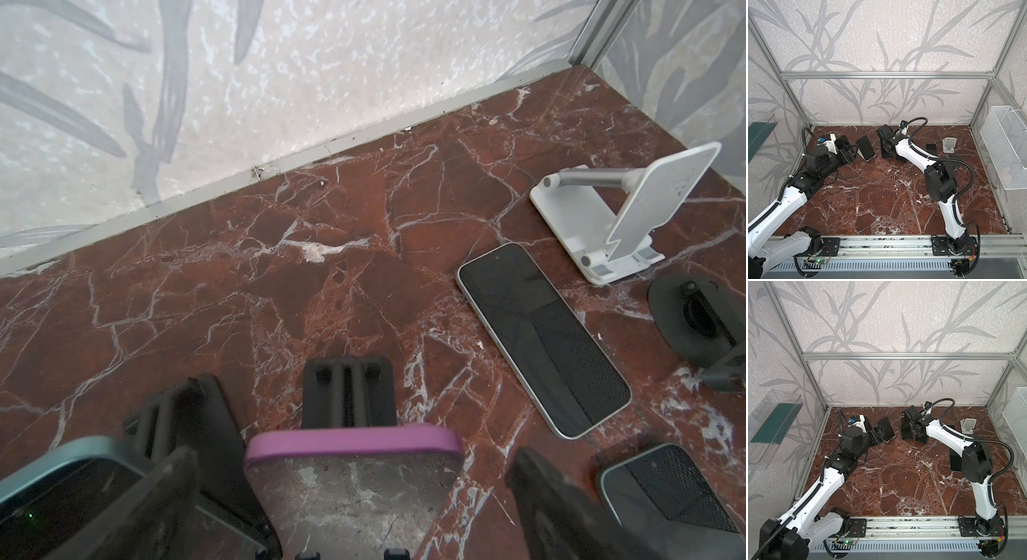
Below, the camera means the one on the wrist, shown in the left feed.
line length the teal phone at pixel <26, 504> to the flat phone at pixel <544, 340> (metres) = 0.306
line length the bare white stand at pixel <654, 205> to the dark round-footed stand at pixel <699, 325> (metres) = 0.108
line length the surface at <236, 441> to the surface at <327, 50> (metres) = 0.336
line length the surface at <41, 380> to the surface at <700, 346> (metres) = 0.540
